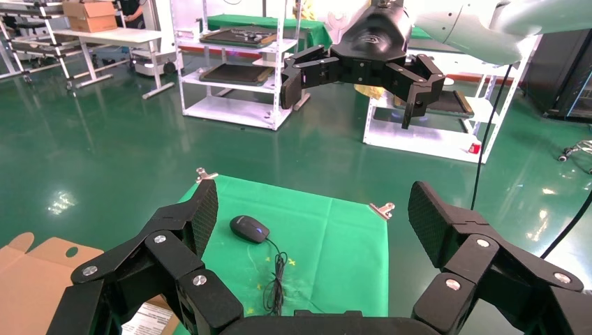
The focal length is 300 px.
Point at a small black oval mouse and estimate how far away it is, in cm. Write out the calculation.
Position in the image: (248, 229)
Endpoints: (244, 239), (254, 219)
Span in pixels = √((254 - 244)² + (239 - 219)²) = 22 px
True span ≈ 5.4 cm
Distance = focal length × true span / span in pixels = 300 × 5.4 / 22 = 73.6 cm
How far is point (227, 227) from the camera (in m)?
0.780
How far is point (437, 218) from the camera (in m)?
0.128
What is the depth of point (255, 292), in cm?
63.3
